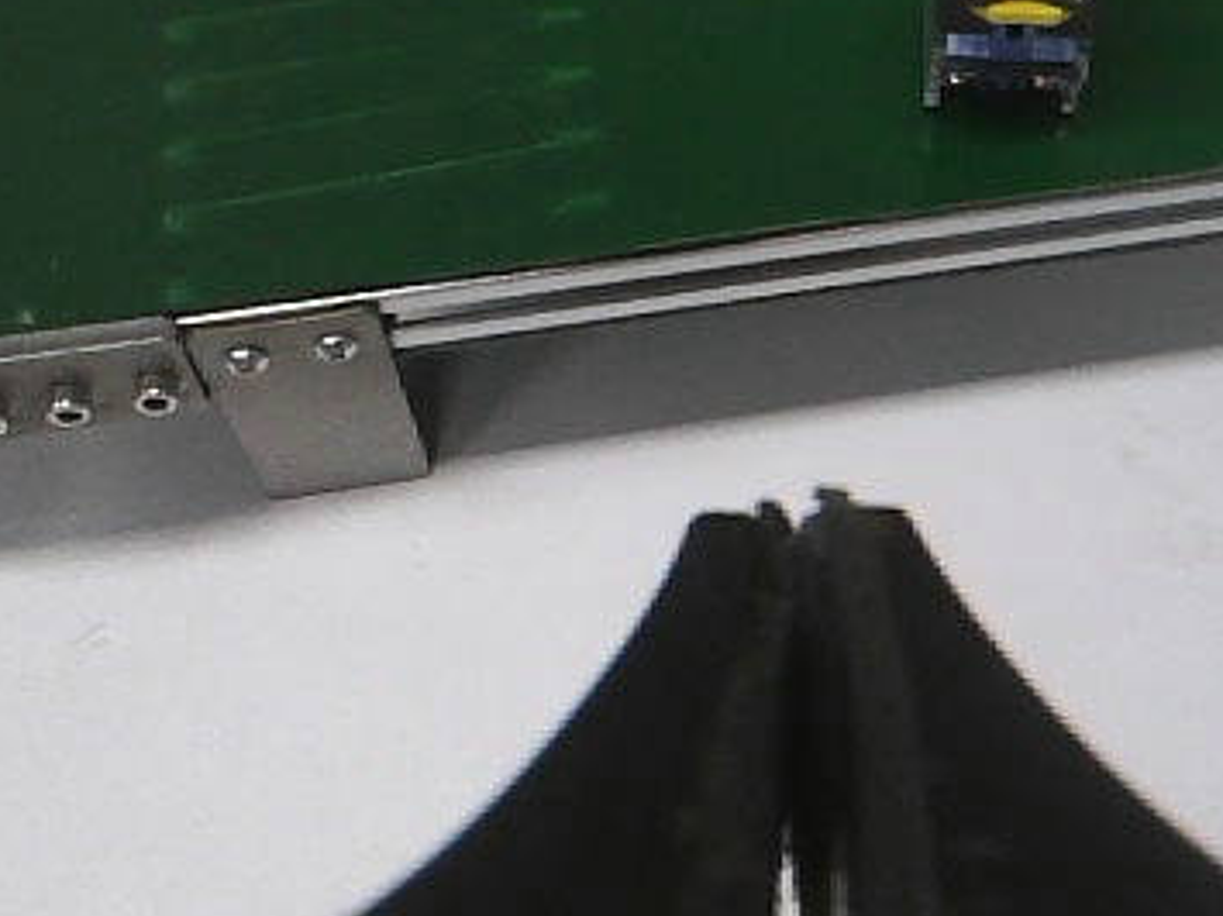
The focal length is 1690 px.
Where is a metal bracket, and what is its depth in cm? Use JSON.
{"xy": [304, 387], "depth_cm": 31.8}
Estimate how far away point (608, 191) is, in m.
0.314
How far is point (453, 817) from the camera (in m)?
0.323
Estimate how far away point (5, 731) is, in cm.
32.8
